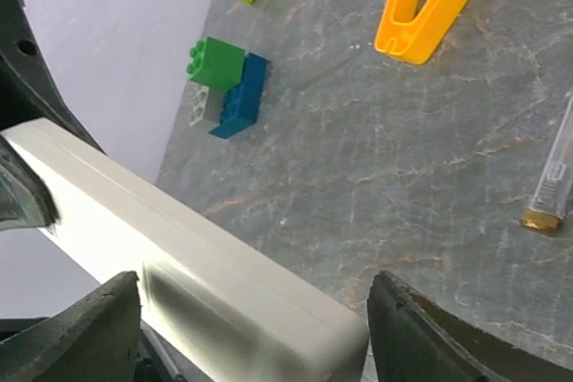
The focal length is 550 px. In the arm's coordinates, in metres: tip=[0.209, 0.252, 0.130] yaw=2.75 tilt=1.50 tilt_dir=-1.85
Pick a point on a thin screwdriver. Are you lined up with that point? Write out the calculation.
Thin screwdriver: pixel (549, 205)
Spot straight below the gripper: (254, 281)
Gap right in the picture ≈ 0.028 m
Gap up in the picture ≈ 0.048 m
Picture right, in the arm's axes = (cos(yaw), sin(yaw)) = (cos(2.75), sin(2.75)) = (-0.924, 0.382)
Picture up, in the arm's axes = (-sin(yaw), cos(yaw)) = (-0.382, -0.924)
Move = gap right × picture right + gap up × picture up = 0.028 × (-0.924, 0.382) + 0.048 × (-0.382, -0.924) = (-0.044, -0.034) m
Target = tip + move = (0.209, 0.252) + (-0.044, -0.034) = (0.165, 0.218) m
Distance to move = √((-0.044)² + (-0.034)²) = 0.056 m
Lined up (within 0.02 m)? 0.056 ≥ 0.02, so no
